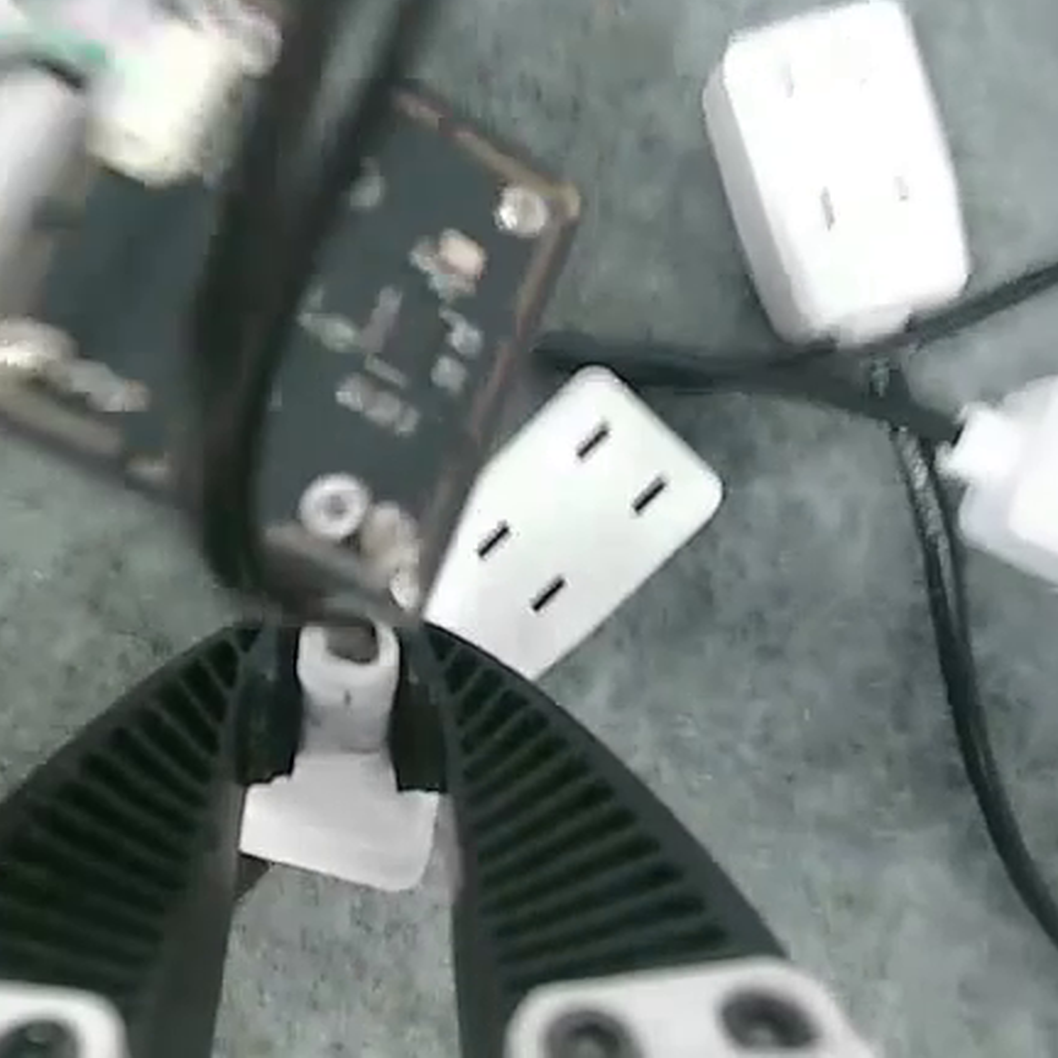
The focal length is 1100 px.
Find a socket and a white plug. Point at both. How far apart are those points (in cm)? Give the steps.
Socket: pixel (591, 495), depth ≈ 17.0 cm
White plug: pixel (821, 113), depth ≈ 17.6 cm
Gap across the image ≈ 7.1 cm
Depth gap = 17.6 - 17.0 = 0.6 cm
Distance = √(gap across the image² + depth gap²) = √(7.1² + 0.6²) = 7.1 cm
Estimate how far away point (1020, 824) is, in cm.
18.4
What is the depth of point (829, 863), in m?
0.185
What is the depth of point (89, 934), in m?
0.082
